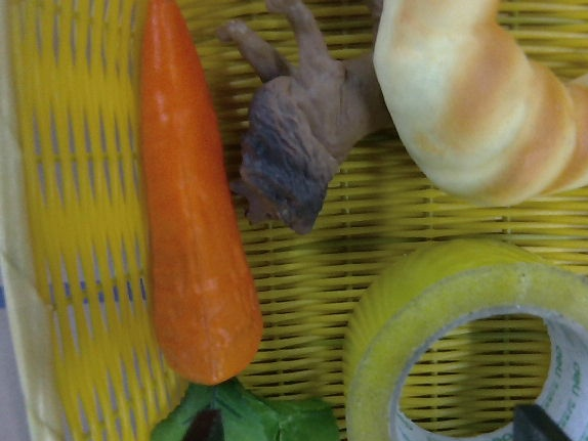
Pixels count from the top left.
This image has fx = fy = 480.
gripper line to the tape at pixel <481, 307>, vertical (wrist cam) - Up by 0.037m
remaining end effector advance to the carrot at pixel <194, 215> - 0.017m
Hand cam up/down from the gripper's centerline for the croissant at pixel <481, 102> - Up
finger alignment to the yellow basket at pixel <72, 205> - Left by 0.095m, then up by 0.071m
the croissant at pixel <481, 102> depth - 0.138m
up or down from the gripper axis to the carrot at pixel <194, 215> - Up
